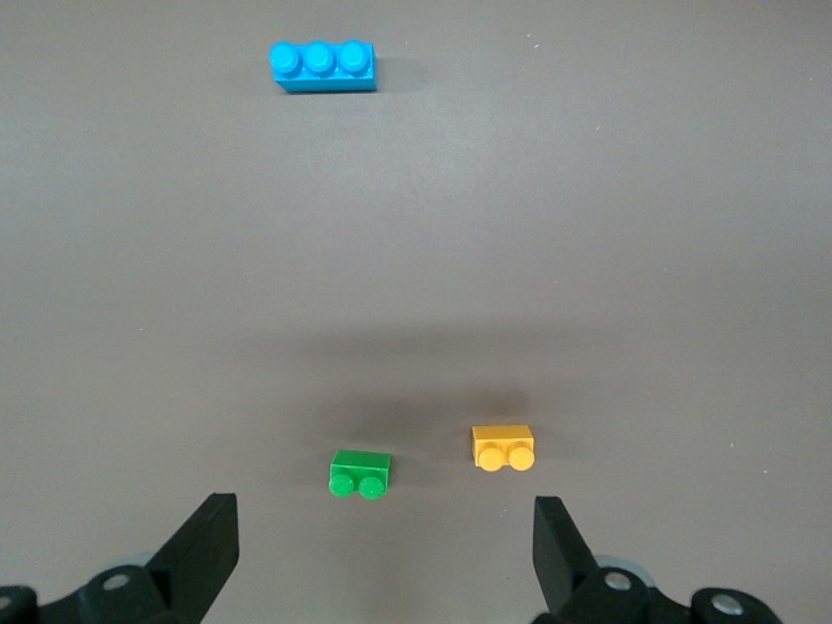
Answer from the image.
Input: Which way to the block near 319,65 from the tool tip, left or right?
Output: left
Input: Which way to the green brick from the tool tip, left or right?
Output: left
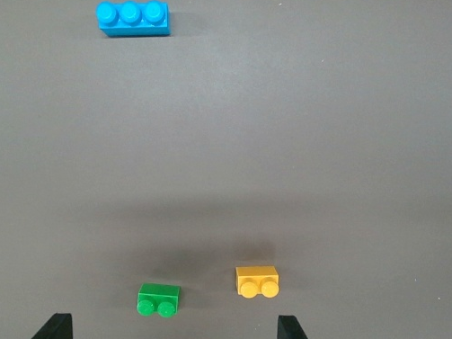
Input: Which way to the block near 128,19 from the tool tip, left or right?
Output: left
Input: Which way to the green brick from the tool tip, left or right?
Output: left
